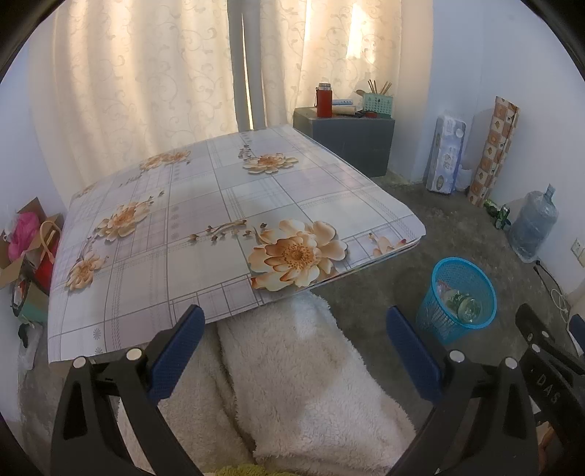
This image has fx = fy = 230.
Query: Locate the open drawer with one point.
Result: I can't find the open drawer in this picture.
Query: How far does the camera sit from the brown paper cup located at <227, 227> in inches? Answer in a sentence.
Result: I can't tell, because I don't see any brown paper cup.
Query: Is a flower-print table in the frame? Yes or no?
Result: yes
